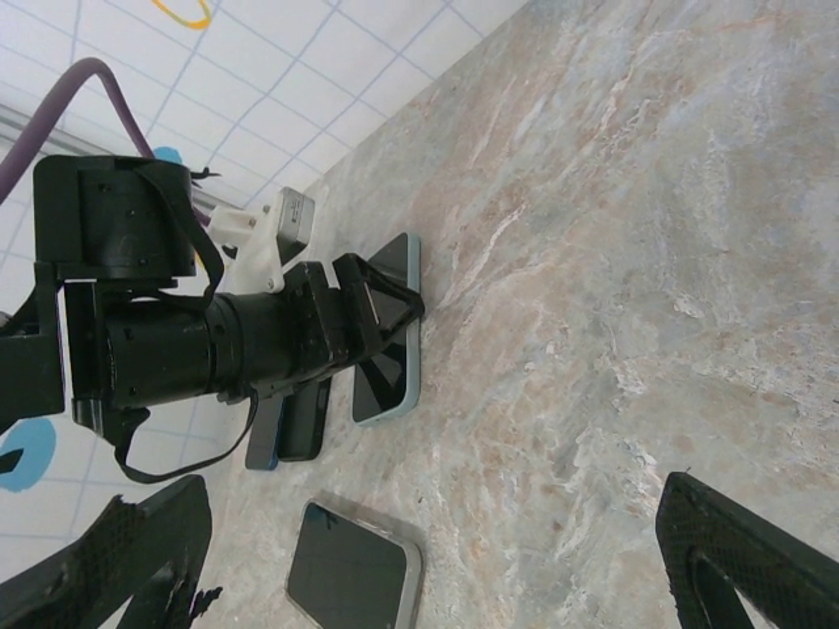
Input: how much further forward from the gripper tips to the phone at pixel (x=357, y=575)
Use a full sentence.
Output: The phone at pixel (x=357, y=575) lies ahead of the gripper tips, along the gripper axis, by 14.9 cm.
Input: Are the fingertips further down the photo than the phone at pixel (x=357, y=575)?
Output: No.
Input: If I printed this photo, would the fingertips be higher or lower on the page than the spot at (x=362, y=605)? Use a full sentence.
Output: The fingertips are higher in the photo.
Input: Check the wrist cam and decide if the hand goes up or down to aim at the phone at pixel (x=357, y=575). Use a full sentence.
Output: As shown by the wrist cam, the gripper reaches the phone at pixel (x=357, y=575) in aim by moving down.
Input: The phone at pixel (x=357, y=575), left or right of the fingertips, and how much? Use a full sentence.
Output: The lateral offset of the phone at pixel (x=357, y=575) from the gripper fingertips is 4.7 cm to the left.
